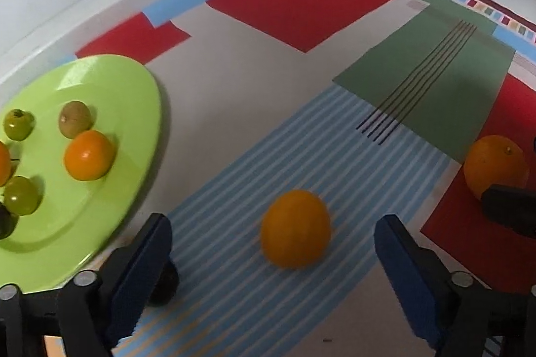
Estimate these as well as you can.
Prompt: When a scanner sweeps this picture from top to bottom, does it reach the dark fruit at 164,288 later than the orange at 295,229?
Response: yes

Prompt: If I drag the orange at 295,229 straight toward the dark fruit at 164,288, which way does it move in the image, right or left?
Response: left

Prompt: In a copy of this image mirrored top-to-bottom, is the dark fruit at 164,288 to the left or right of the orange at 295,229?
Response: left

